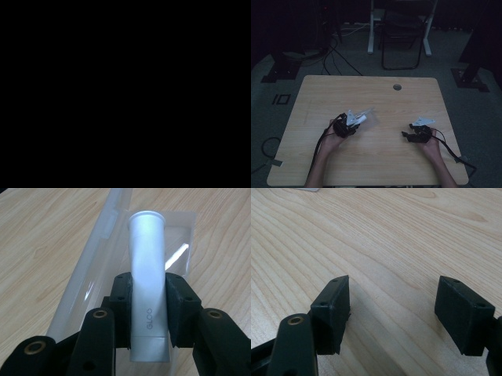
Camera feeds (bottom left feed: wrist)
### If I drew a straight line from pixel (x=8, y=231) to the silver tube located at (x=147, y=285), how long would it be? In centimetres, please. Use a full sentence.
The real-world distance between pixel (x=8, y=231) and the silver tube located at (x=147, y=285) is approximately 25.7 cm.

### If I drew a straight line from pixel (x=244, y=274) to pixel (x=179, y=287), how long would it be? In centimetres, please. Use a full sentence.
The real-world distance between pixel (x=244, y=274) and pixel (x=179, y=287) is approximately 10.0 cm.

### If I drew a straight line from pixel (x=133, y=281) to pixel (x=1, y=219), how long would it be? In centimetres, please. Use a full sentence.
The real-world distance between pixel (x=133, y=281) and pixel (x=1, y=219) is approximately 28.7 cm.

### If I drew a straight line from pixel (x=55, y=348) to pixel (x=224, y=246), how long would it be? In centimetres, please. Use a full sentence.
The real-world distance between pixel (x=55, y=348) and pixel (x=224, y=246) is approximately 17.0 cm.

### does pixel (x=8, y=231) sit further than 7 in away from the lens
yes

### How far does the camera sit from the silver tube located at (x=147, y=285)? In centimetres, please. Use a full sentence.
The range from the camera to the silver tube located at (x=147, y=285) is 9.4 cm.

